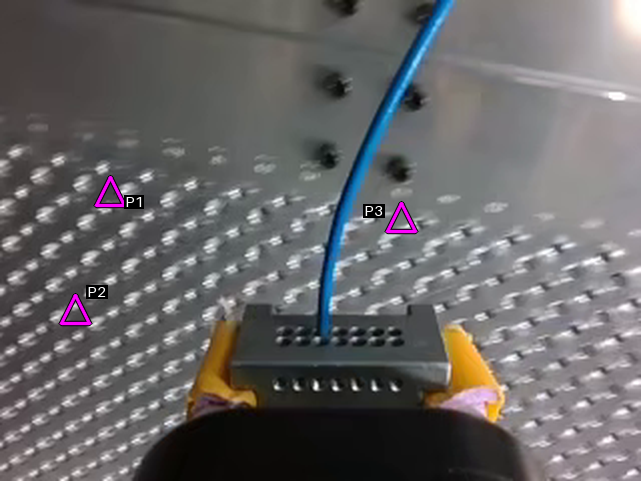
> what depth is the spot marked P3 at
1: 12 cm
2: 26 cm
2
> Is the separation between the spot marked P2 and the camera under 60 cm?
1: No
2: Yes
2
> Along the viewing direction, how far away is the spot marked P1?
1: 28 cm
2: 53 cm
1
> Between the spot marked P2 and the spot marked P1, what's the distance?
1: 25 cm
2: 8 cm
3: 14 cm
2
